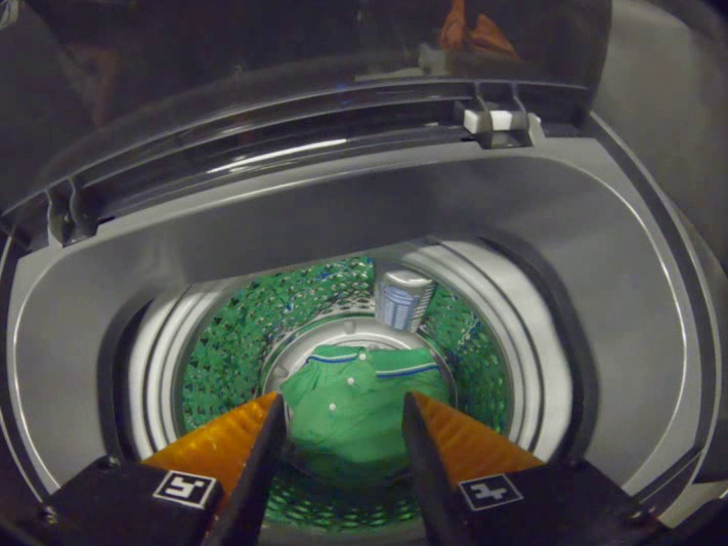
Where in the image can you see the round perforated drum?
[231,347]

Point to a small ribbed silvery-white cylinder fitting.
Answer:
(403,298)

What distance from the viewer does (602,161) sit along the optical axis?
0.413ft

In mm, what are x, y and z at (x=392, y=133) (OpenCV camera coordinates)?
(14, -78, 148)

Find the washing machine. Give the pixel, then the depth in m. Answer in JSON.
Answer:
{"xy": [610, 306], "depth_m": 0.126}

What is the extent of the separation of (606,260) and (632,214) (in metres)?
0.030

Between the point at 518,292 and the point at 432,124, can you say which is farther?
the point at 518,292

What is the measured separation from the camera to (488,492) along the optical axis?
6.4 centimetres

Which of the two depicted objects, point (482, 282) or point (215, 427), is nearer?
point (215, 427)

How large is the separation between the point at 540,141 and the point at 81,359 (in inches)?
11.37

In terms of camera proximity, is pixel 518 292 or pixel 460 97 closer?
pixel 460 97

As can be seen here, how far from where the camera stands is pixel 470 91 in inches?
5.25

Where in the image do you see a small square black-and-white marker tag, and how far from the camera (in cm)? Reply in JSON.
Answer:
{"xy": [184, 489], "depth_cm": 6.0}

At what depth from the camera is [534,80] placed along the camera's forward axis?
0.126 metres

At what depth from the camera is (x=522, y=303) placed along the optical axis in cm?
16.7

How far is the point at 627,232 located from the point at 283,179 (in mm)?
157

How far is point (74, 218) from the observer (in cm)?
12.0

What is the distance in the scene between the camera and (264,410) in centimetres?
13.3

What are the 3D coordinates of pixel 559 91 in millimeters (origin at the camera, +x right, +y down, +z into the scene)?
(109, -113, 129)

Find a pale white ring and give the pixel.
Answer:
(155, 368)

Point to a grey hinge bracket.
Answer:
[70,209]

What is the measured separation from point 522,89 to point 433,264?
12.4 centimetres

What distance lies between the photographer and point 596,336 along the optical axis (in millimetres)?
133
